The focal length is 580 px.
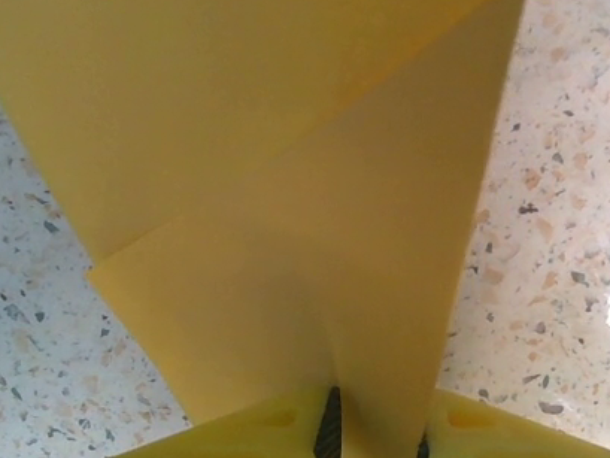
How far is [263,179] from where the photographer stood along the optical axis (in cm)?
10.0

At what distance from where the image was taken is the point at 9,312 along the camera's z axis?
0.125 m

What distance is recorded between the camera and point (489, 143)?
0.302 feet

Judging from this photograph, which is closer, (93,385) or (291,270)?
(291,270)

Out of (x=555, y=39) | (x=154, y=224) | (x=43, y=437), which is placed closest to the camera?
(x=555, y=39)

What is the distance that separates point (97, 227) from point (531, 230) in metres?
0.078

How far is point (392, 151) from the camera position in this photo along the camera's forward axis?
9.3 cm

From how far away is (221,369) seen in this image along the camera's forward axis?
111 millimetres

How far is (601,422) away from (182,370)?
0.253ft

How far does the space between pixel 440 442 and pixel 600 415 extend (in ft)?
0.149

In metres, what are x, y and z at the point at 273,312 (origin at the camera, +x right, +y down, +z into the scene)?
(-0.005, 0.015, 0.105)

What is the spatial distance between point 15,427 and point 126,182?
64 millimetres

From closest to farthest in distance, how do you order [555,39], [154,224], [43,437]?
[555,39]
[154,224]
[43,437]

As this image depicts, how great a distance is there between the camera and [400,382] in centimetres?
9.8

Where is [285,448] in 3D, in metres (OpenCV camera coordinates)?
(-0.002, 0.026, 0.071)

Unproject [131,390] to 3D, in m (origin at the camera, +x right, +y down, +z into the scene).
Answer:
(-0.034, 0.032, 0.122)

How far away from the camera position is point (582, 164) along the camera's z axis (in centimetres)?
8.9

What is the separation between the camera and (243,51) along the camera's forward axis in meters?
0.095

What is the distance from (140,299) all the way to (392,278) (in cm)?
4.8

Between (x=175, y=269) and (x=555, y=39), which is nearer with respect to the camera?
(x=555, y=39)

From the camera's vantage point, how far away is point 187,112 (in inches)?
3.94

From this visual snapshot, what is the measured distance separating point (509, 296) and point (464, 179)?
2.2cm
